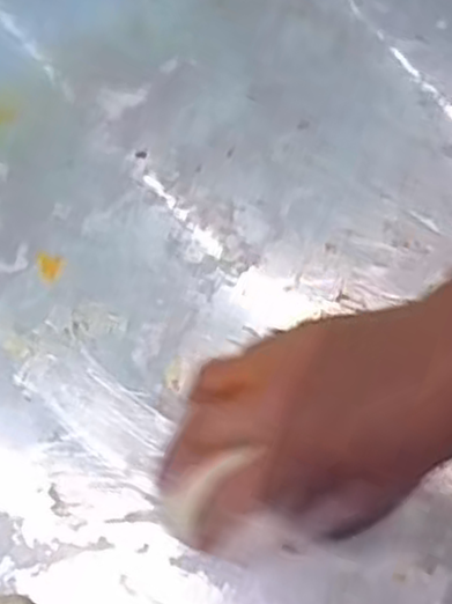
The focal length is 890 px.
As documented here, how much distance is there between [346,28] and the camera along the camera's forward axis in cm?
49.5

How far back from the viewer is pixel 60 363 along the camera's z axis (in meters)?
0.440

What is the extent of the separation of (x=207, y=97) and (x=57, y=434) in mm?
193

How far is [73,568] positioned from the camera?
41.7cm

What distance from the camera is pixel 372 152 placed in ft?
1.558

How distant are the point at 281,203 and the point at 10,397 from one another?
0.551 ft

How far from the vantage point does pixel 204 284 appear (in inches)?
17.90

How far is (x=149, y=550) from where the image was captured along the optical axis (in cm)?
42.0

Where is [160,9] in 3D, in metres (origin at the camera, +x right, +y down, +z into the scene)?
(-0.037, -0.164, 0.493)

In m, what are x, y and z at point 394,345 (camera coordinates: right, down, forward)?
(0.067, 0.017, 0.356)

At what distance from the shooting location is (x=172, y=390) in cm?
43.8

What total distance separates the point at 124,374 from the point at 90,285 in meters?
0.049

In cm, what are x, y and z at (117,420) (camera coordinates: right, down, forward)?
(-5.2, 5.7, 43.4)

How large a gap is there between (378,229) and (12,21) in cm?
23.1

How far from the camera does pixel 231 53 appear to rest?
487mm

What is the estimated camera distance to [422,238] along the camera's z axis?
463 millimetres

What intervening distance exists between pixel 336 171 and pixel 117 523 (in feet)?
0.687

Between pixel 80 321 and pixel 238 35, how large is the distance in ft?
0.599
